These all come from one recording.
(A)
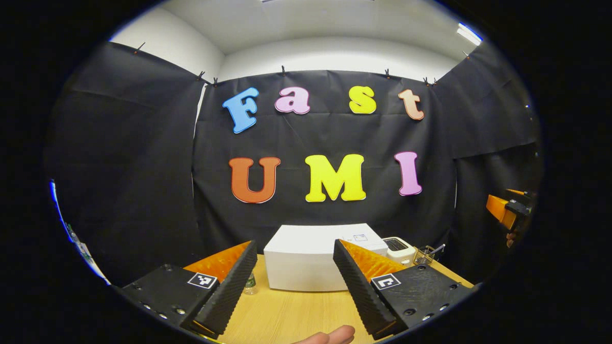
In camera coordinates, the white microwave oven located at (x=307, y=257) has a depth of 42.5 cm.
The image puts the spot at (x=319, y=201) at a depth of 88.0 cm.
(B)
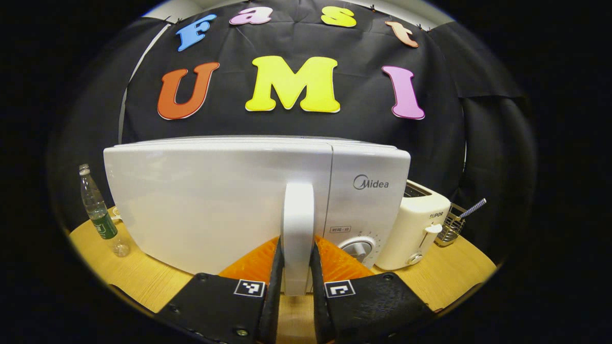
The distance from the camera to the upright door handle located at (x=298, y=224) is 10.6 cm.
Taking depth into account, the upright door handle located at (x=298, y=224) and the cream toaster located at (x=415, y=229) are 18.3 cm apart.
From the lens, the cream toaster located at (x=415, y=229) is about 18.0 cm away.
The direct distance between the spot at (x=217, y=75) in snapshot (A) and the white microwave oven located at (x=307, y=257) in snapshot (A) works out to 157.9 cm.
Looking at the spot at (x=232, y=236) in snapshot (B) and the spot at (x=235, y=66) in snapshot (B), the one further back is the spot at (x=235, y=66) in snapshot (B).
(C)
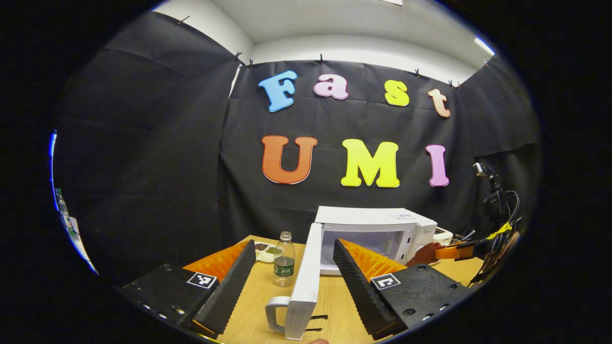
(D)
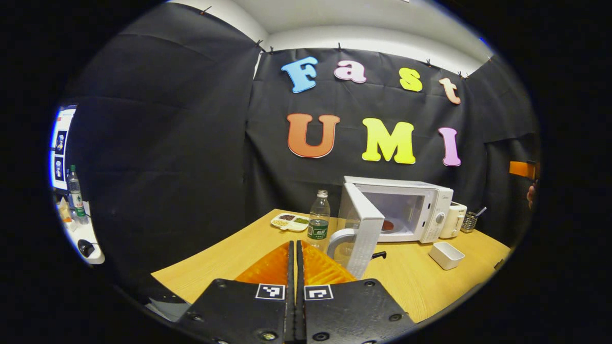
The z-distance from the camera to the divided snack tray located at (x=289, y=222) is 63.8 cm.
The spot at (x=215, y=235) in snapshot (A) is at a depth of 84.6 cm.
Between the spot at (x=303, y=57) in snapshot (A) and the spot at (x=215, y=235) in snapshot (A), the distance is 166.8 cm.
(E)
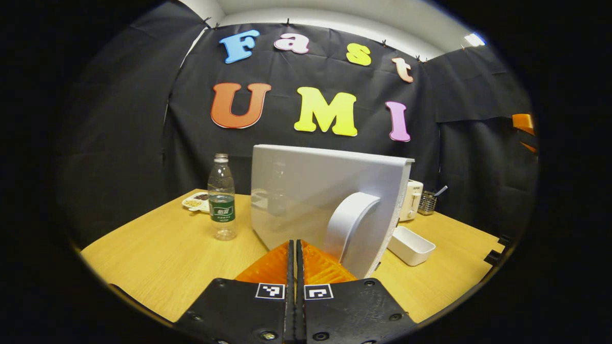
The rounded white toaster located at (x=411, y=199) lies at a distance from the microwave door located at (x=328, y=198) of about 45.3 cm.
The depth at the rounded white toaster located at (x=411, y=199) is 46.0 cm.
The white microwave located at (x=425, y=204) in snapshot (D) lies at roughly 44.0 cm from the camera.
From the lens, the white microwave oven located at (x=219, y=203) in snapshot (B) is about 12.3 cm away.
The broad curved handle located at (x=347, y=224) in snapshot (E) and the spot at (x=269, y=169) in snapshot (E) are 18.7 cm apart.
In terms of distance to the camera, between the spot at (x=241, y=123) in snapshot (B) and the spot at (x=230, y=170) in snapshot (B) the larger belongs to the spot at (x=241, y=123) in snapshot (B).
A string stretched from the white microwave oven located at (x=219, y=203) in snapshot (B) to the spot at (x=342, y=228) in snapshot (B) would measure 11.1 cm.
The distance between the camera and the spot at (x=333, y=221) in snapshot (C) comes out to 44.1 cm.
